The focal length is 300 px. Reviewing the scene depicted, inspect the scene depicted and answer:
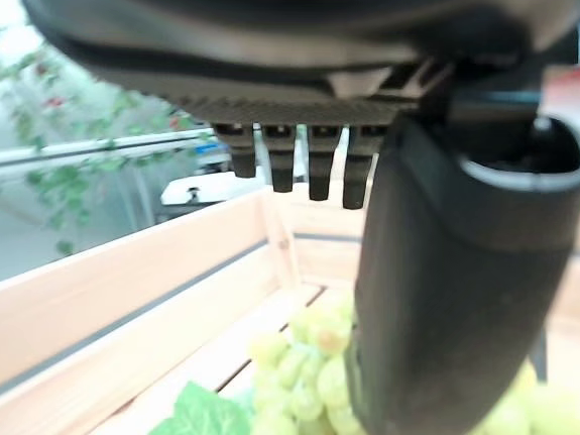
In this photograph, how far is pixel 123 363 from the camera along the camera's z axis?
261 millimetres

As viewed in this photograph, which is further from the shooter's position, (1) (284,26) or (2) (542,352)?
(2) (542,352)

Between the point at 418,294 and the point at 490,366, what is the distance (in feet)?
0.08

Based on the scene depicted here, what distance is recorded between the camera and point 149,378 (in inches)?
10.74

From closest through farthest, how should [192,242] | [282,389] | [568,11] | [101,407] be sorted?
[568,11], [282,389], [101,407], [192,242]

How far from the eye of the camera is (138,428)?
238 mm

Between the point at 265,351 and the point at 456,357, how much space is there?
0.18 meters

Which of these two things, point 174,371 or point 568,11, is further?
point 174,371

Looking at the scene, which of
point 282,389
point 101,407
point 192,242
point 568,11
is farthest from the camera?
point 192,242

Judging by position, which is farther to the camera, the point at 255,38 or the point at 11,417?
the point at 11,417

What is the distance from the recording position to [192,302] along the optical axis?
12.31 inches

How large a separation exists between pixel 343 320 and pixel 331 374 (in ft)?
0.11

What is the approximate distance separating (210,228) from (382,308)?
29.1 centimetres

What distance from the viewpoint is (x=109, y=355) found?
25.6 centimetres

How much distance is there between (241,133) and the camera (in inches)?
3.76

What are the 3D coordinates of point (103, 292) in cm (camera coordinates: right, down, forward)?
(-15.6, 6.2, 25.9)

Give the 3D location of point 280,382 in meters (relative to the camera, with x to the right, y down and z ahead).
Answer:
(-0.006, 0.103, 0.191)

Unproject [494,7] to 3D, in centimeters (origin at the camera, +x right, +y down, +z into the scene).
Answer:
(2.9, -2.9, 4.2)

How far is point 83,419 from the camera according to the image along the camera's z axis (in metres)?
0.23

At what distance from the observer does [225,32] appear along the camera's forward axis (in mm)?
48

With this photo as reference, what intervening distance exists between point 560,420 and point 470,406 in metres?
0.14

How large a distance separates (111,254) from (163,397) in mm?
129

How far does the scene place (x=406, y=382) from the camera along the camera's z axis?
69mm
